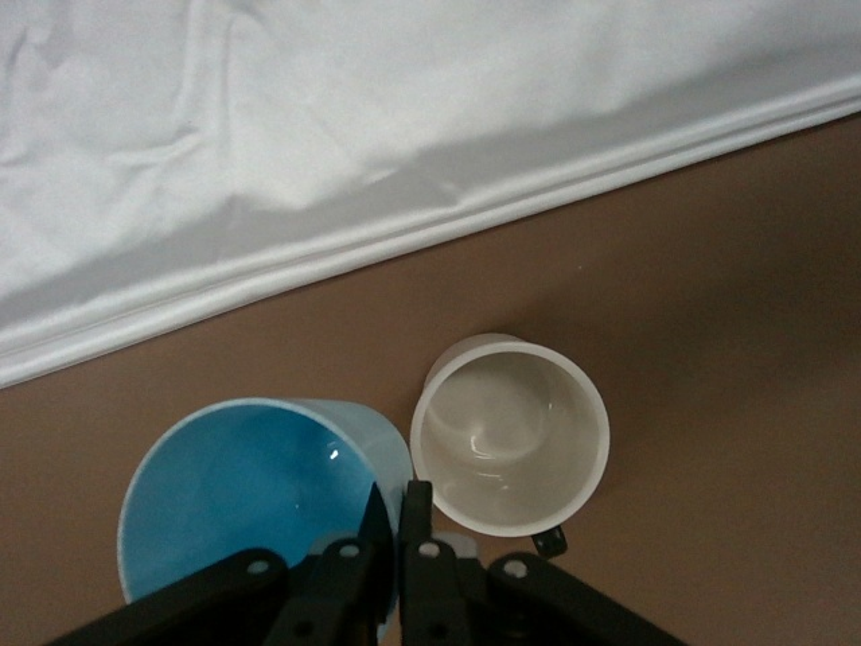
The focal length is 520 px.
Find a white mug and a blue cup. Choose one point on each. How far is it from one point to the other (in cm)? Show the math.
White mug: at (511, 436), depth ≈ 32.4 cm
Blue cup: at (249, 498), depth ≈ 19.2 cm
Gap across the image ≈ 11.6 cm
Depth gap = 32.4 − 19.2 = 13.2 cm
Straight-line distance = √(gap across the image² + depth gap²) = √(11.6² + 13.2²) = 17.6 cm
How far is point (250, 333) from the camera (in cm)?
32.2
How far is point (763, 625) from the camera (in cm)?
33.7
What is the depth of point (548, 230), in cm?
31.6
